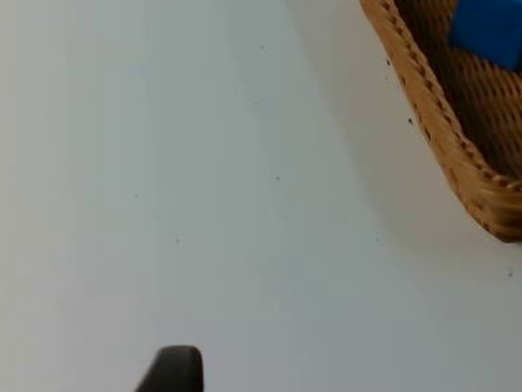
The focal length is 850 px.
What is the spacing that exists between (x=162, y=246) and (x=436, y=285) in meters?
0.153

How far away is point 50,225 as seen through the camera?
0.488m

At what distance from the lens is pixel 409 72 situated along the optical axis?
502 mm

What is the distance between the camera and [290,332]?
0.449 m

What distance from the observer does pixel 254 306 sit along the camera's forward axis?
0.459 m

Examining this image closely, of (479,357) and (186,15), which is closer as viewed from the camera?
(479,357)

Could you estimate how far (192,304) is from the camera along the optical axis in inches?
18.06

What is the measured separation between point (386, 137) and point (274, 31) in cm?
12.2

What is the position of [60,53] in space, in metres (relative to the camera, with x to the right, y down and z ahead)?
(-0.138, -0.098, 0.580)

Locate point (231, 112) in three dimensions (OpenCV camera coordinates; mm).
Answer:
(-19, -55, 549)

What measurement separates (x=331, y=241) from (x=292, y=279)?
3.5 centimetres

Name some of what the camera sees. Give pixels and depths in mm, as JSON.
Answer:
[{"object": "basket", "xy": [414, 69], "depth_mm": 489}, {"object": "cube", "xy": [507, 4], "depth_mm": 534}]

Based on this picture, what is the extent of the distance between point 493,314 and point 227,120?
7.93 inches

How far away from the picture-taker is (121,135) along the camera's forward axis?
20.98 inches

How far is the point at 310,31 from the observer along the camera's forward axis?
1.976ft

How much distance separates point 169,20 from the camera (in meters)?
0.606
